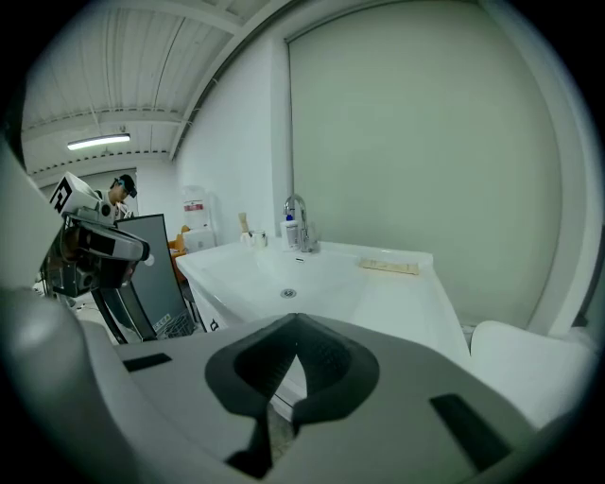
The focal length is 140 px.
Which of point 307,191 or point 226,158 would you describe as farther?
point 226,158

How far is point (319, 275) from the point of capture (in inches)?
22.64

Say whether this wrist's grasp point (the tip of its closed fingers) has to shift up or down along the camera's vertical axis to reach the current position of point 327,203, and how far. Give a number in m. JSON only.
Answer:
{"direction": "up", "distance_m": 0.266}

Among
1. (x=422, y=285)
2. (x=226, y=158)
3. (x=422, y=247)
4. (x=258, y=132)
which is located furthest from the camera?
(x=226, y=158)

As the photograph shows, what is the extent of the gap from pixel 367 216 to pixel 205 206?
148.7cm

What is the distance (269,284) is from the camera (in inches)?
25.62

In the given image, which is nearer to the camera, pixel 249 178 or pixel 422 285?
pixel 422 285

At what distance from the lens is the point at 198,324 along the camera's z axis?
1.045 metres

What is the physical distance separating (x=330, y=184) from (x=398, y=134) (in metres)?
0.416

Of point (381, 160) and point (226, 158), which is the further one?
point (226, 158)

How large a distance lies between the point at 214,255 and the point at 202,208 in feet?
3.055

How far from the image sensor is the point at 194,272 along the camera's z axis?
41.5 cm

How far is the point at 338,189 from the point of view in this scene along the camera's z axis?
2.331 ft

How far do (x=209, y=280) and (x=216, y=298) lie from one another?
111 mm

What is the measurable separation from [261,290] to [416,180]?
0.837 meters

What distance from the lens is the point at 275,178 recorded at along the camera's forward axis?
77.7 centimetres

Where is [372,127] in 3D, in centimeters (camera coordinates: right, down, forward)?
(33.8, -55.0, 53.0)

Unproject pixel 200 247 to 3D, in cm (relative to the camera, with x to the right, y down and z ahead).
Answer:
(-103.1, 5.1, 127.7)

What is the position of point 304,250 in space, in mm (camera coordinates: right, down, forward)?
(13, 41, 655)

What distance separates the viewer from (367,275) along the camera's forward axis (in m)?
0.447

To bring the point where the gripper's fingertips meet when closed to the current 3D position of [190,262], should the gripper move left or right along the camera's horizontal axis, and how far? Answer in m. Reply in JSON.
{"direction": "left", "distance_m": 0.489}

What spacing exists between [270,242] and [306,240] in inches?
10.88

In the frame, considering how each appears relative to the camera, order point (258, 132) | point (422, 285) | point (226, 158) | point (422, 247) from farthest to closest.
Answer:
point (226, 158) → point (258, 132) → point (422, 247) → point (422, 285)

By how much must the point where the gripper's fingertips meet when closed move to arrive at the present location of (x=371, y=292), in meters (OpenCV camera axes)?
(0.191, 0.082, 0.242)

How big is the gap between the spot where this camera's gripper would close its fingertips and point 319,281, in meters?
0.488

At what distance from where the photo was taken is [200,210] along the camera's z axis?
1.260 m

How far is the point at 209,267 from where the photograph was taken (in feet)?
1.860
